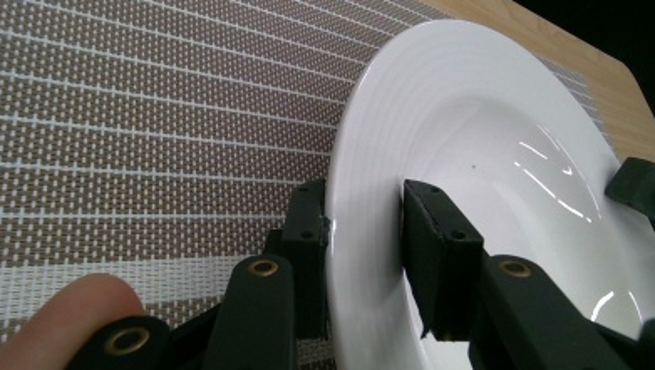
Q: If I'm looking through this camera, how far away is the surface at column 74, row 56 in mm? Just the number.
A: 106
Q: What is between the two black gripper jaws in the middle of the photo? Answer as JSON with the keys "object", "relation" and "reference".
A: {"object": "rim of the white plate", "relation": "between", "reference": "black gripper jaws"}
Q: What is the depth value of the surface at column 355, row 30 in mm? Just the number.
A: 181
Q: What's the depth to the round white ceramic plate at column 496, row 141 in mm? Just the number.
A: 171
Q: how much further back is the surface at column 629, row 200 compared to the surface at column 14, row 235
I need it in mm. Just the number.
A: 90
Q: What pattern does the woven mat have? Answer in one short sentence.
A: The mat has thin white stripes across a brownish-grey weave.
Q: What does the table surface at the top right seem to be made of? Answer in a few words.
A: Light-coloured wood
